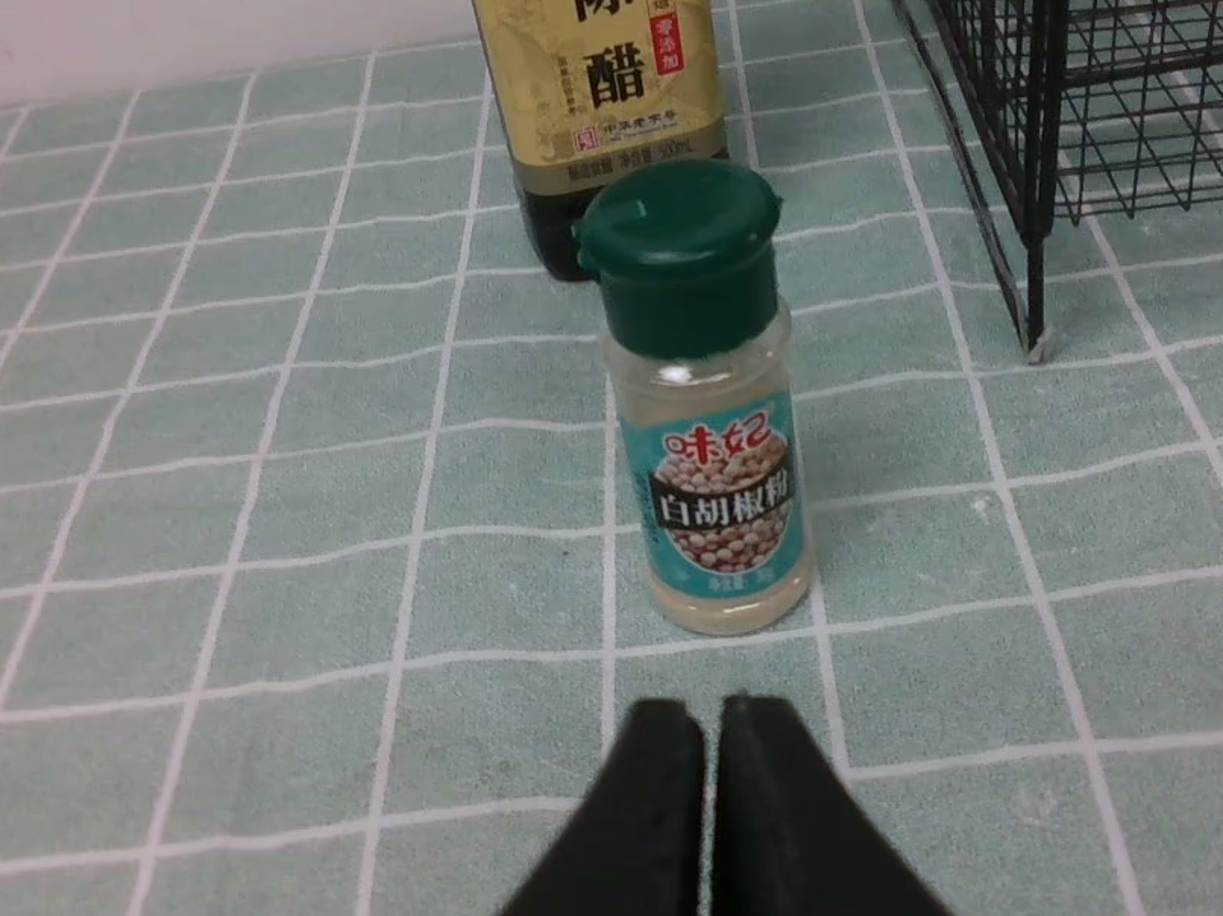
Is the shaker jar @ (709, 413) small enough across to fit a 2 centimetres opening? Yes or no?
no
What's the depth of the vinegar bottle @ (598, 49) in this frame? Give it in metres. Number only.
0.372
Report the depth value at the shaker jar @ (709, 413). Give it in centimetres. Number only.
26.9
